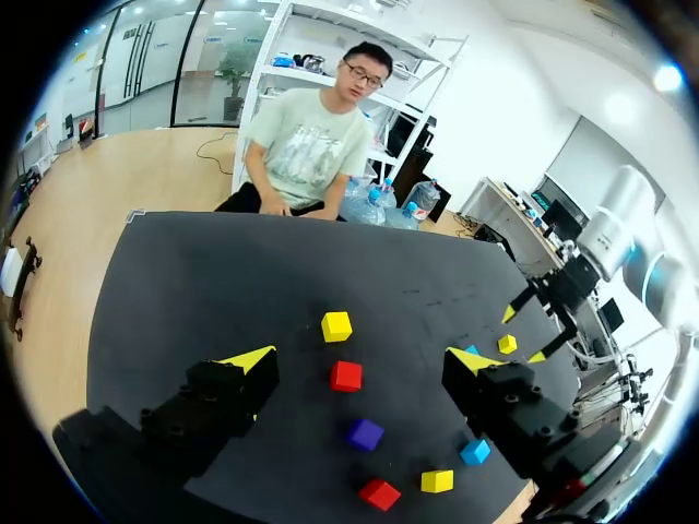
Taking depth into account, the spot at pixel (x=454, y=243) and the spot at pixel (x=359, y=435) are 59.3 cm apart.
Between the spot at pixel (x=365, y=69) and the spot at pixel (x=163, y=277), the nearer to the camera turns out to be the spot at pixel (x=163, y=277).
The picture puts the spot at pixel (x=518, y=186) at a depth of 268.9 cm.
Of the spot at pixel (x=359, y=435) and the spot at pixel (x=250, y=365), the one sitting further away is the spot at pixel (x=359, y=435).
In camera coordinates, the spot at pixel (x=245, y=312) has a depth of 27.2 cm.
